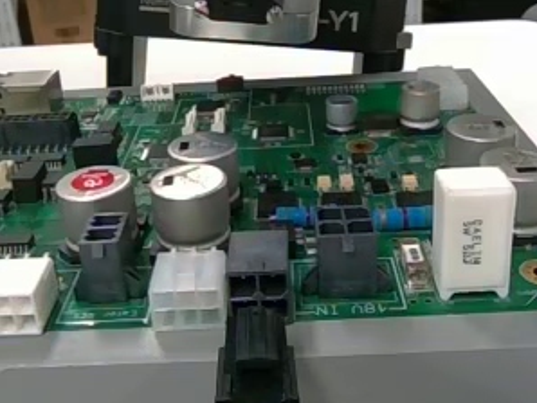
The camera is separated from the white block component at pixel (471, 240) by 140 millimetres.
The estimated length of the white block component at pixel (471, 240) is 25 millimetres.
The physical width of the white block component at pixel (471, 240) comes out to 15 millimetres.
